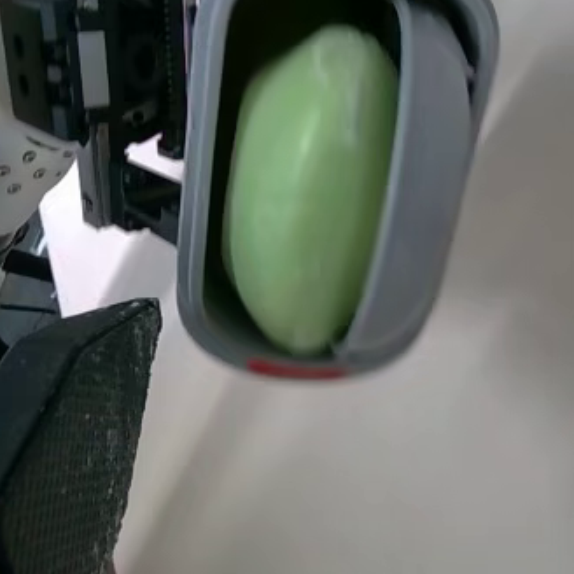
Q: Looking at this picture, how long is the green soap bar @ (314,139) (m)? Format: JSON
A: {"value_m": 0.045}
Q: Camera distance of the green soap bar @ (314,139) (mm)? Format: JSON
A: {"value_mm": 85}
